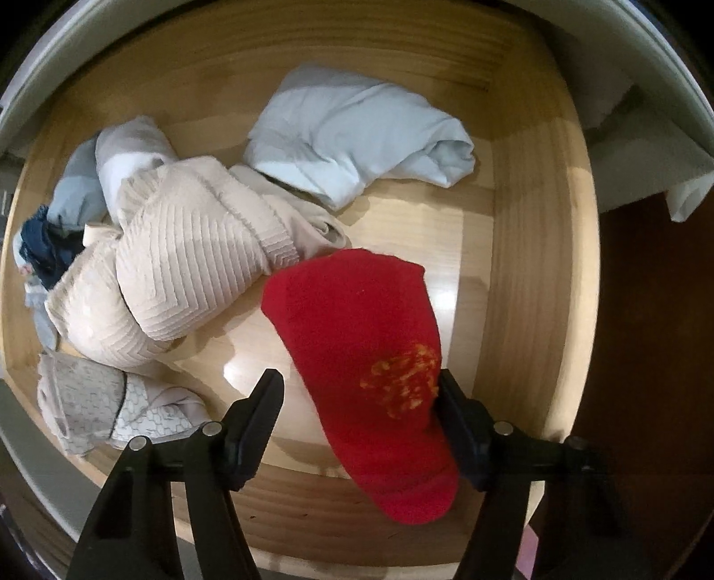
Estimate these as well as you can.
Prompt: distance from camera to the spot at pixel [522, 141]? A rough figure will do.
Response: 12 cm

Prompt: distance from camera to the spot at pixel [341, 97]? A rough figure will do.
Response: 11 cm

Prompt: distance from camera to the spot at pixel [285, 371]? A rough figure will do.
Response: 16 cm

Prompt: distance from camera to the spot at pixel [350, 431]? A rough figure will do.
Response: 10 cm

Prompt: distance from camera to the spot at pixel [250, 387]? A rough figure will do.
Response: 17 cm

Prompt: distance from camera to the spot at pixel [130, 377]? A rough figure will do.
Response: 12 cm

